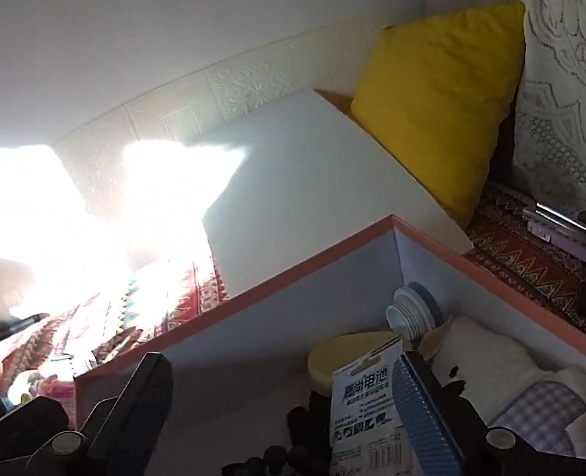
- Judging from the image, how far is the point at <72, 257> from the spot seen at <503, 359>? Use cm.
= 82.1
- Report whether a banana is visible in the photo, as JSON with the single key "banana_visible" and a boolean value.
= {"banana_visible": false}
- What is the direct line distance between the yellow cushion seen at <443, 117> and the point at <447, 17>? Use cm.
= 18.3
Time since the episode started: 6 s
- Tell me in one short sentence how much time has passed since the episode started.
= 6 seconds have passed since the episode started.
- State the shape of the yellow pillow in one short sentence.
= The yellow pillow is roughly square.
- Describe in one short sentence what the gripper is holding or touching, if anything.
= The gripper doesn't appear to be holding anything, though its right finger is next to or touching a white printed package.
